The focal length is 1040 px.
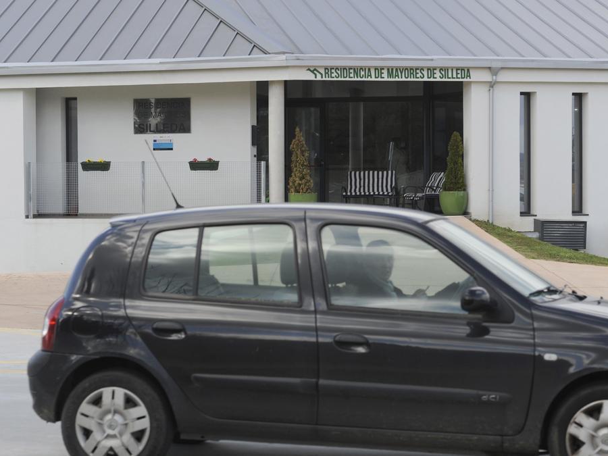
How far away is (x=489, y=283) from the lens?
5.44m

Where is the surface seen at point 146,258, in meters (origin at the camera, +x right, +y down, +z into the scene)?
(-0.88, 0.17, 5.87)

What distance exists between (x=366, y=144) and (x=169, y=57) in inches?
224

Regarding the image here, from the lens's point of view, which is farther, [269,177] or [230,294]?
[269,177]

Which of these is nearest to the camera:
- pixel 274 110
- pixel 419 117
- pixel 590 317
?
pixel 590 317

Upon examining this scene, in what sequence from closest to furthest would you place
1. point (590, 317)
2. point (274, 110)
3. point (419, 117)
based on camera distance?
point (590, 317) → point (274, 110) → point (419, 117)

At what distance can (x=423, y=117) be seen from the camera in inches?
936

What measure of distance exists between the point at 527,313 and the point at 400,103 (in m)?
19.0

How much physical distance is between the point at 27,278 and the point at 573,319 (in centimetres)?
1350

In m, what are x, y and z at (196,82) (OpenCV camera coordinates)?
(-2.08, -2.82, 20.24)

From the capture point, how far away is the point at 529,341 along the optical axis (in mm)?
5327

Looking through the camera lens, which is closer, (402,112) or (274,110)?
(274,110)

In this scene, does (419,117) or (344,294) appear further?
(419,117)

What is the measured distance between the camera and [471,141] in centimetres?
2088

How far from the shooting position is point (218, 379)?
566cm

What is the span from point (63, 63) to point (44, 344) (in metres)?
15.5

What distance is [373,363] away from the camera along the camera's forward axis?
5448 millimetres

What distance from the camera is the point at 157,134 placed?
71.5ft

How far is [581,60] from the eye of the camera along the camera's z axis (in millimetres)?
20789

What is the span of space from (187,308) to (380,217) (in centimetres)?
117

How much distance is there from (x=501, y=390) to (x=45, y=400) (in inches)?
99.5

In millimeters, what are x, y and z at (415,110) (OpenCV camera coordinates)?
(2564, -2713, 23973)

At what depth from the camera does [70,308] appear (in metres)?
5.90
